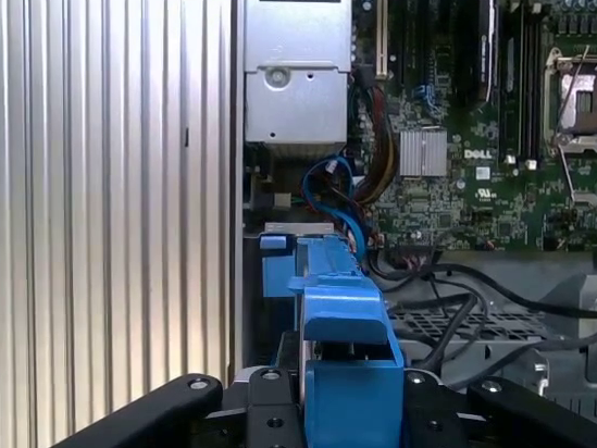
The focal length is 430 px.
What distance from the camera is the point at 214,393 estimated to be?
10.5 cm

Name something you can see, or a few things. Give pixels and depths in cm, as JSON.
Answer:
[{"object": "carrier", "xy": [344, 352], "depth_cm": 10.7}]

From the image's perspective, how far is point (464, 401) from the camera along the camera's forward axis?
0.375ft

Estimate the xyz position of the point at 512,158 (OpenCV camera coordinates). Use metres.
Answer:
(0.193, -0.059, 0.385)

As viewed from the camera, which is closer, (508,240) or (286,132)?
(286,132)

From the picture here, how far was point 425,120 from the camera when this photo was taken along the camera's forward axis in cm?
40.1

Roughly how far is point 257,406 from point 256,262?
19.8cm

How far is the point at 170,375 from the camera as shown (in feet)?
1.47

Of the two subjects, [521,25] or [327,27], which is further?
[521,25]

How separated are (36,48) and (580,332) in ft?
1.82

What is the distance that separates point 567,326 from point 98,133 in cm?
45.9

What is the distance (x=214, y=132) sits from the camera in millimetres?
430

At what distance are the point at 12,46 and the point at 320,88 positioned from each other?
0.35 meters

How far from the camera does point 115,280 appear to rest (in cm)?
44.0

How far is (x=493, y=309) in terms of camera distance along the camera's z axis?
418 millimetres

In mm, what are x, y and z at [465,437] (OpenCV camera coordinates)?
(34, 44, 88)

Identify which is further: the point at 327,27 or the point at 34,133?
the point at 34,133

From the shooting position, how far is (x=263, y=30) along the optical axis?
259mm
